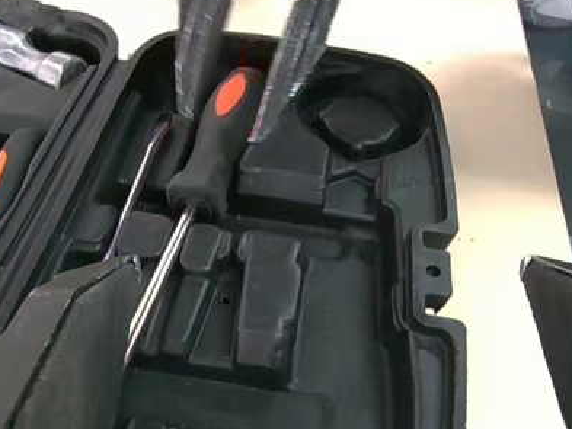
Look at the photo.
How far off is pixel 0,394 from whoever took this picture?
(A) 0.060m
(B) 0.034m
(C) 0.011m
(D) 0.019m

A

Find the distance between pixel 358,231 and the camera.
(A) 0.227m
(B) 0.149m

A

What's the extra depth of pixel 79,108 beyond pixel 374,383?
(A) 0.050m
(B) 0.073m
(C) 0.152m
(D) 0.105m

A

